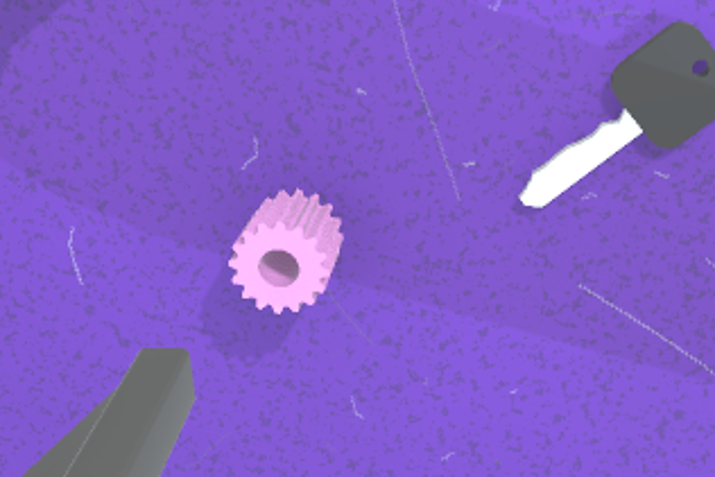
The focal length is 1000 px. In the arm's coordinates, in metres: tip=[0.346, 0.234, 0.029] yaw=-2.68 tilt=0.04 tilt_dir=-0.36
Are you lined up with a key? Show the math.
Key: pixel (648, 105)
Where the gripper would land: (521, 144)
Error right in the image ≈ 0.027 m
Error up in the image ≈ 0.010 m
Image right, in the arm's axes = (cos(yaw), sin(yaw)) = (cos(-2.68), sin(-2.68)) = (-0.895, -0.445)
Image up, in the arm's axes = (-sin(yaw), cos(yaw)) = (0.445, -0.895)
Move = error right × image right + error up × image up = 0.027 × (-0.895, -0.445) + 0.010 × (0.445, -0.895) = (-0.020, -0.021) m
New position = tip + move = (0.346, 0.234) + (-0.020, -0.021) = (0.326, 0.213) m
Length of the move = √((-0.020)² + (-0.021)²) = 0.029 m
Lined up (within 0.02 m)? 0.029 ≥ 0.02, so no
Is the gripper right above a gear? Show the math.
Gear: pixel (293, 233)
Where the gripper would land: (521, 144)
Error right in the image ≈ -0.051 m
Error up in the image ≈ -0.014 m
Image right, in the arm's axes = (cos(yaw), sin(yaw)) = (cos(-2.68), sin(-2.68)) = (-0.895, -0.445)
Image up, in the arm's axes = (-sin(yaw), cos(yaw)) = (0.445, -0.895)
Move = error right × image right + error up × image up = -0.051 × (-0.895, -0.445) + (-0.014) × (0.445, -0.895) = (0.039, 0.035) m
New position = tip + move = (0.346, 0.234) + (0.039, 0.035) = (0.385, 0.269) m
Length of the move = √(0.039² + 0.035²) = 0.052 m
Lined up (within 0.02 m)? 0.052 ≥ 0.02, so no
